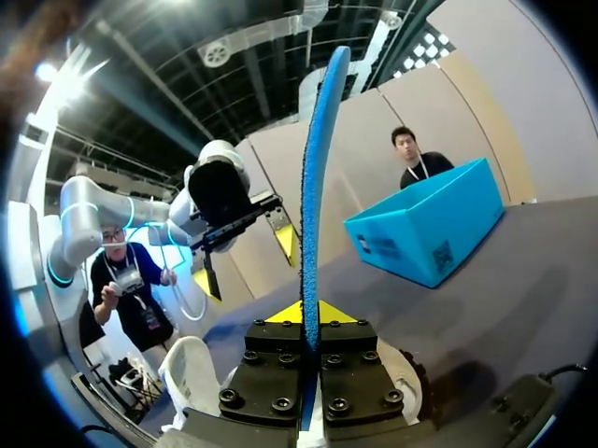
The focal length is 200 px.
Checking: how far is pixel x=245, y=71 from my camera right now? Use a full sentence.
The distance from the camera to pixel x=245, y=71 comes out to 10.6ft.
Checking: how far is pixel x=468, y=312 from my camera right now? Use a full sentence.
The distance from the camera to pixel x=468, y=312 comes out to 0.6ft.
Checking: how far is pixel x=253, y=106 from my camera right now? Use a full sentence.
The distance from the camera to pixel x=253, y=106 comes out to 15.0ft.
